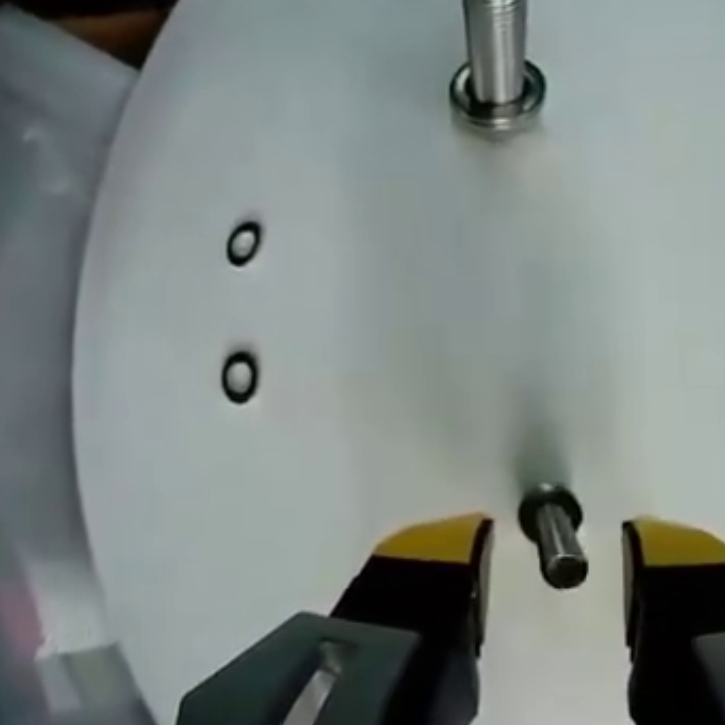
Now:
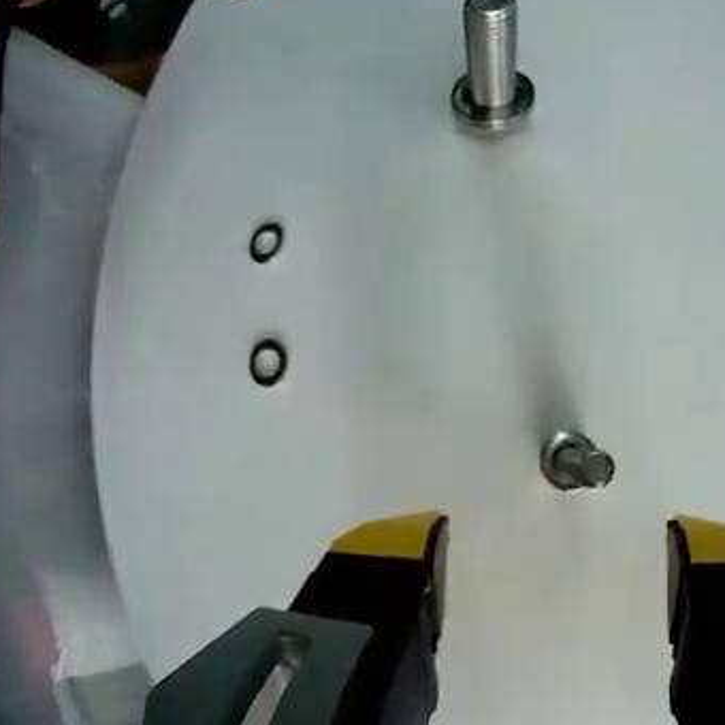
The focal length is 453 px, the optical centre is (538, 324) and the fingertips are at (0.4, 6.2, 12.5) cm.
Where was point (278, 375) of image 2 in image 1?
[250, 391]
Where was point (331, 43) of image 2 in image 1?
[328, 23]
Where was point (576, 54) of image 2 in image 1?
[598, 43]
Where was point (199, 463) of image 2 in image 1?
[173, 475]
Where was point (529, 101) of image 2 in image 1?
[540, 97]
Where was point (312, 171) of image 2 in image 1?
[297, 165]
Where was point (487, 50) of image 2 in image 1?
[490, 37]
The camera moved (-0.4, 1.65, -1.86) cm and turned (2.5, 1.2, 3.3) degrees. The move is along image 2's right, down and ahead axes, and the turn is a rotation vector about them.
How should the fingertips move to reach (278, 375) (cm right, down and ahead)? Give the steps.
Match in image 1: (250, 391)
Lens distortion: too large to triangulate
Estimated depth ~ 15.3 cm
Right of the camera ~ -10.0 cm
Down from the camera ~ 1.9 cm
Offset = (right, down, depth) - fingertips = (-10.0, 1.9, 15.3) - (0.4, 6.2, 12.5) = (-10.4, -4.3, 2.8) cm
If I closed now, would that point be between the fingertips? no
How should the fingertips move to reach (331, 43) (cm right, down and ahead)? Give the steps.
Match in image 1: (328, 23)
Lens distortion: too large to triangulate
Estimated depth ~ 20.3 cm
Right of the camera ~ -11.9 cm
Down from the camera ~ -16.1 cm
Offset = (right, down, depth) - fingertips = (-11.9, -16.1, 20.3) - (0.4, 6.2, 12.5) = (-12.3, -22.3, 7.8) cm
If I closed now, would that point be between the fingertips? no
